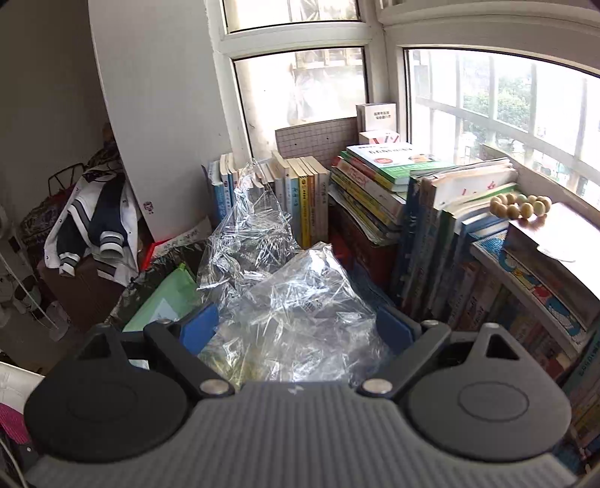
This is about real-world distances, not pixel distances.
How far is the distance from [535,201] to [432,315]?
0.27 meters

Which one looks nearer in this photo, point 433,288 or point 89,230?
point 433,288

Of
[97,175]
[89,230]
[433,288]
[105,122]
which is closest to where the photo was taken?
[433,288]

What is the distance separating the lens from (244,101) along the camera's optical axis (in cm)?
67.4

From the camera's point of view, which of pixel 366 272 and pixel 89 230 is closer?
pixel 366 272

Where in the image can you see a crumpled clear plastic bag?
(284, 301)

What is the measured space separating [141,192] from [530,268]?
2.804 feet

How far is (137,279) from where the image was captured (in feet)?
1.06

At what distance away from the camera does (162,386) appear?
2.07 inches

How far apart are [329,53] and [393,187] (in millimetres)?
476

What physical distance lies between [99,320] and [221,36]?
996 mm

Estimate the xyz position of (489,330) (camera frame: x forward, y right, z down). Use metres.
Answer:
(0.073, 0.064, 0.030)

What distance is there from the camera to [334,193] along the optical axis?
0.66 meters

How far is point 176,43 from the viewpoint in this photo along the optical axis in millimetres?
502

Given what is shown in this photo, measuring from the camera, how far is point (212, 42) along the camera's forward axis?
1.746ft

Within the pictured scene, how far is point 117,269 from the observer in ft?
2.27

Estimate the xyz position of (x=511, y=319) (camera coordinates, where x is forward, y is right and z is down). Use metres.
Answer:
(0.278, 0.283, 0.107)

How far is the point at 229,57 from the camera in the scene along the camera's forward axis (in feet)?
1.91
